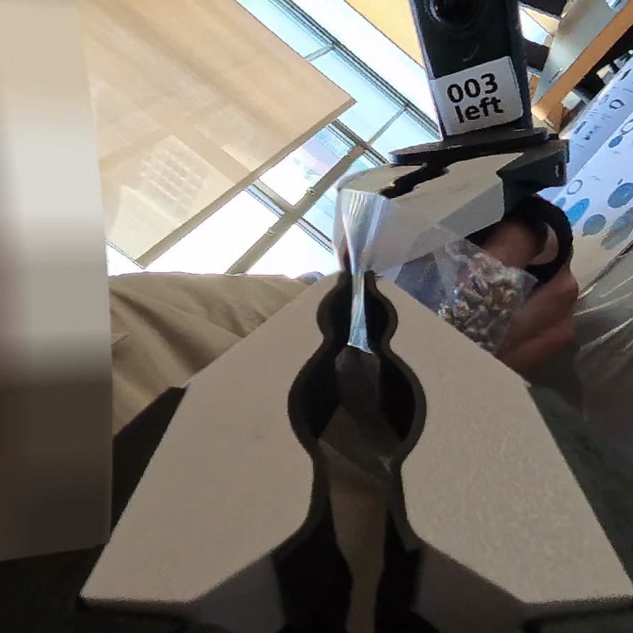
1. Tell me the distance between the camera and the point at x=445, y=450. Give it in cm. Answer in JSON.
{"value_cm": 8.1}
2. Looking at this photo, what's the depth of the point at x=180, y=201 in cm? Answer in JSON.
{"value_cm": 259.7}
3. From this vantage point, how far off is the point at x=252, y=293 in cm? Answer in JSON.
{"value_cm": 47.6}
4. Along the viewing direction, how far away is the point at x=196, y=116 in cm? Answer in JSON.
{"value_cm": 296.6}
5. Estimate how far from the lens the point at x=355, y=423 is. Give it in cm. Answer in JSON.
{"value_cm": 41.9}
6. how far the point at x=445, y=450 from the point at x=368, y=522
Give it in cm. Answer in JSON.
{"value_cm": 30.5}
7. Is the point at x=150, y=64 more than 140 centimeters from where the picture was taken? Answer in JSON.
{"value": true}
